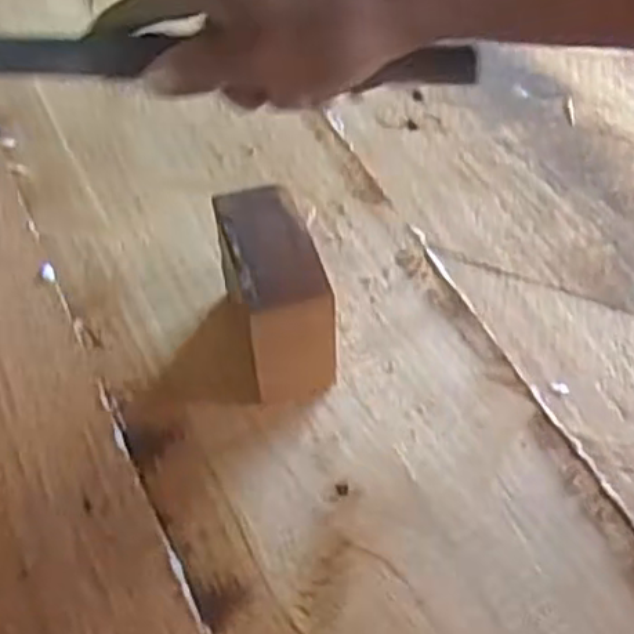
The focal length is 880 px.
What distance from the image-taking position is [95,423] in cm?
43.2

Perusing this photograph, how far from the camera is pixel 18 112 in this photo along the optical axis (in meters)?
0.551

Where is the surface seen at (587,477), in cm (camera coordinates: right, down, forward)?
(12.7, 7.5, 41.2)

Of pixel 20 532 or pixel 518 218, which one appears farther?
pixel 518 218

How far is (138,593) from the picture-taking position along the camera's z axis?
1.258ft

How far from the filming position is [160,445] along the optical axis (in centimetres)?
42.5

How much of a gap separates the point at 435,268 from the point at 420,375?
0.226ft

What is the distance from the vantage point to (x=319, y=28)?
1.285ft

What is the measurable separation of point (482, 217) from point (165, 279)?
0.184 m

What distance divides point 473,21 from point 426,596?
0.252 meters

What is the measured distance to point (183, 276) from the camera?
1.586ft

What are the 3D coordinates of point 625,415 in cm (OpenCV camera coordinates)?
(15.2, 4.8, 43.1)

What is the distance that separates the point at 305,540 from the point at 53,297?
7.54 inches

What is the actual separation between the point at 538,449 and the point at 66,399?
0.230 metres

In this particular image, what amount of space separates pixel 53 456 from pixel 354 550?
14.8cm

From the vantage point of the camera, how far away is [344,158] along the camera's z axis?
533 millimetres

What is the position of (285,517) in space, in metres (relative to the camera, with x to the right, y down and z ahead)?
(-0.014, 0.091, 0.404)

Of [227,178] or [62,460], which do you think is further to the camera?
[227,178]

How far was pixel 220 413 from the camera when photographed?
1.419 feet

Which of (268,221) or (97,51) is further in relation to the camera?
(97,51)

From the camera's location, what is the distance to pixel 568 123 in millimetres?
552

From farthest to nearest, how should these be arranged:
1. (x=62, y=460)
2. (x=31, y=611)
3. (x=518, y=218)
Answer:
1. (x=518, y=218)
2. (x=62, y=460)
3. (x=31, y=611)

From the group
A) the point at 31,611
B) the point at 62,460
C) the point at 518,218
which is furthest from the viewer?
the point at 518,218
